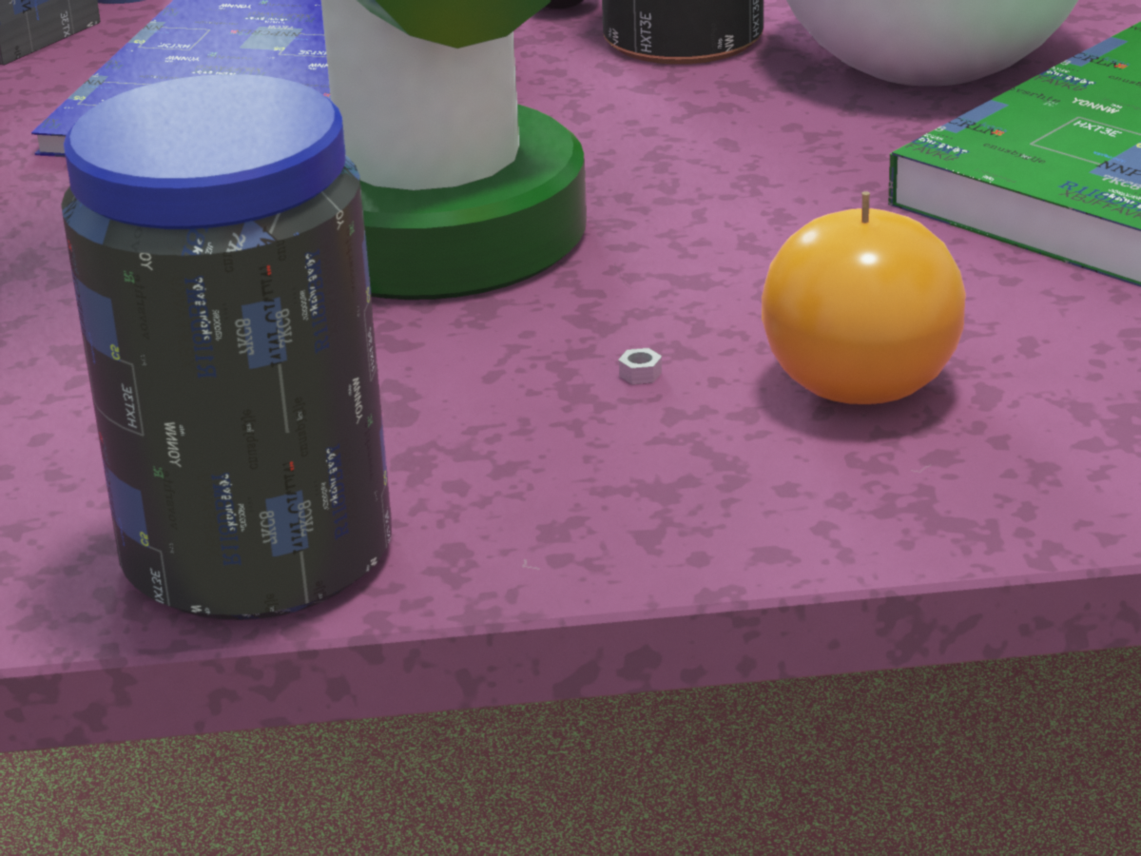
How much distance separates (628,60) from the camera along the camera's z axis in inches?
42.00

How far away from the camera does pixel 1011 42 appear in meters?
0.99

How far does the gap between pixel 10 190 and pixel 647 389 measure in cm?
31.7

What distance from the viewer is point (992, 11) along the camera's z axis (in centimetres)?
97.1

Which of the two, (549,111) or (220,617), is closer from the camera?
(220,617)

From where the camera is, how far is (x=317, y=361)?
65.7 centimetres

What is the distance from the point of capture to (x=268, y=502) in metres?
0.67

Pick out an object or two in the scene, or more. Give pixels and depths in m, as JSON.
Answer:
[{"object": "jar", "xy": [229, 342], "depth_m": 0.641}]

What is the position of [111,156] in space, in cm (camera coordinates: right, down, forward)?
(-12.4, -7.3, 63.6)

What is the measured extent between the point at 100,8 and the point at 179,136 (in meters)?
0.54

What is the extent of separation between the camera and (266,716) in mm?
693

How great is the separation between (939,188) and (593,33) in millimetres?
251

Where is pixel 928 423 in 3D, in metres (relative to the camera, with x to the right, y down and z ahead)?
(0.118, -0.001, 0.776)

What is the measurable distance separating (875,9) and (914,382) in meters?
0.26

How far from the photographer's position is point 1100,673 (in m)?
1.96

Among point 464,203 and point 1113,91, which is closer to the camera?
point 464,203

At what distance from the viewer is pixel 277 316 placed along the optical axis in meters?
0.64

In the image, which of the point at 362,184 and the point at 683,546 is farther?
the point at 362,184
